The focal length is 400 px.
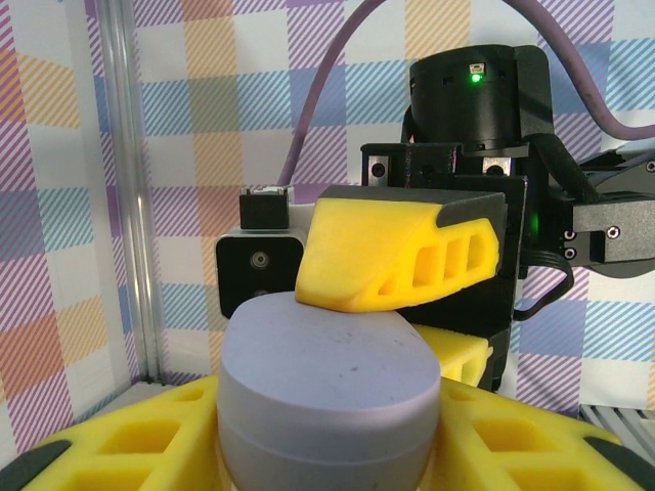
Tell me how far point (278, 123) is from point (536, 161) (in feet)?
1.594

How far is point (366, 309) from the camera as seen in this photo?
0.289 feet

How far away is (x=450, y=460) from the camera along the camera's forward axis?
63 mm

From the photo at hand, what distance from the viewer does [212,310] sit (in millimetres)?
731

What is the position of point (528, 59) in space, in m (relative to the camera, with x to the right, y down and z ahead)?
(0.109, -0.099, 0.210)

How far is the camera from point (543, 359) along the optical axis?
0.605 meters

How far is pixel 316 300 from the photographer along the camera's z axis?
89 mm

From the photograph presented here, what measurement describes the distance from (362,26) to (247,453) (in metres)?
0.637

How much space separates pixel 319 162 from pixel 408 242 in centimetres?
56.1

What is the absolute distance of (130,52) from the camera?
2.193ft

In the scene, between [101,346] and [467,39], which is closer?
[467,39]

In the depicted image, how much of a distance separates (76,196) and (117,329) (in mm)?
239

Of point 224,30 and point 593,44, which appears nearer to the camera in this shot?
point 593,44

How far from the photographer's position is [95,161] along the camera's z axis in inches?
25.46

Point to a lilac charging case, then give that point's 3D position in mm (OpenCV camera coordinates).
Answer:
(328,373), at (1, 20, 62)

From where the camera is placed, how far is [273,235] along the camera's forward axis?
0.579 ft

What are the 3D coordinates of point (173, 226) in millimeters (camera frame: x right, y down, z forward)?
(-265, -36, 718)
